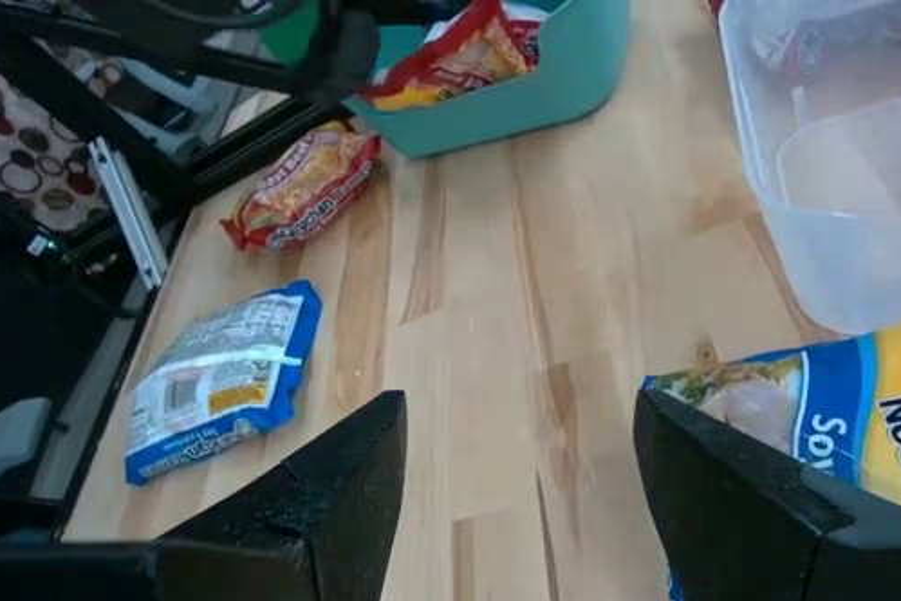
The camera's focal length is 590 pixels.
**Question:** Forward gap along the gripper's axis between gripper tips and the packet at (454, 53)? A rough figure will do.
**Answer:** 273 mm.

**Question:** Does the packet at (454, 53) appear on the left or right relative to the tool tip?
**Answer:** Left.

**Question:** Find the gripper-frame vertical offset from the pointing axis to the packet at (454, 53). A rough figure will do.
**Answer:** Up by 81 mm.

